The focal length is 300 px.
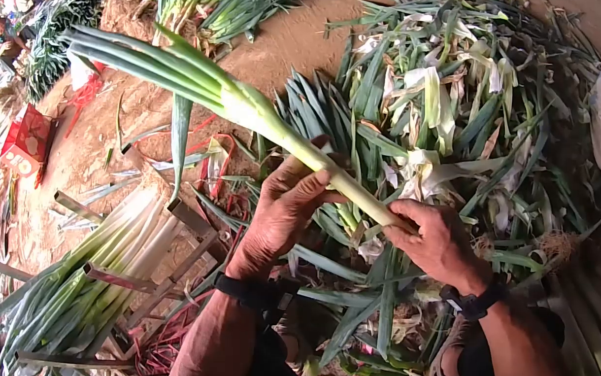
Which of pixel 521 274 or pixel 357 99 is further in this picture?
pixel 357 99

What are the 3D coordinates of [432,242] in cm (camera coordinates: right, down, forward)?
(15.1, 6.5, 32.0)

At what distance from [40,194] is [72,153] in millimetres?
331

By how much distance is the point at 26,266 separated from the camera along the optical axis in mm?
1065

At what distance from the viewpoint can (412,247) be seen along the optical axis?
1.102 ft

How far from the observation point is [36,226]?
1.164 metres

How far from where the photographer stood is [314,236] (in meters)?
0.887

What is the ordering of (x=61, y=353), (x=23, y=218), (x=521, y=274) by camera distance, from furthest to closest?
(x=23, y=218) → (x=521, y=274) → (x=61, y=353)

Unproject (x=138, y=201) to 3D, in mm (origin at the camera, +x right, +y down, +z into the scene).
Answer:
(-453, 49, 766)

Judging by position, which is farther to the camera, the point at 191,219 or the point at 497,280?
the point at 191,219

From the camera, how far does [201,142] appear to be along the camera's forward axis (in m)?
1.139

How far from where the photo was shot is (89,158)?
129.0 centimetres

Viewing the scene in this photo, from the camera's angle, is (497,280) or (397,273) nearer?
(497,280)

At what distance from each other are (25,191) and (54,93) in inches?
36.10

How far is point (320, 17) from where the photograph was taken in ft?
4.380

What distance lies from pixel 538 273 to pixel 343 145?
2.254ft

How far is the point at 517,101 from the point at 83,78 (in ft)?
7.650

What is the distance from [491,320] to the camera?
0.273 meters

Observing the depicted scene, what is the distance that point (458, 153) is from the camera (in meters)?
0.755

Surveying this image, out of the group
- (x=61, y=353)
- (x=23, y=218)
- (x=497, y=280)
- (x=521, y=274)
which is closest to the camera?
(x=497, y=280)

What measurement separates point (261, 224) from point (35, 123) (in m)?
1.996

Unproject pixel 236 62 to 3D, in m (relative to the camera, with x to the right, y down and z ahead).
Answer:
(-0.298, -0.579, 1.298)

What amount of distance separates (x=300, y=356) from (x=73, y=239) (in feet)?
3.662
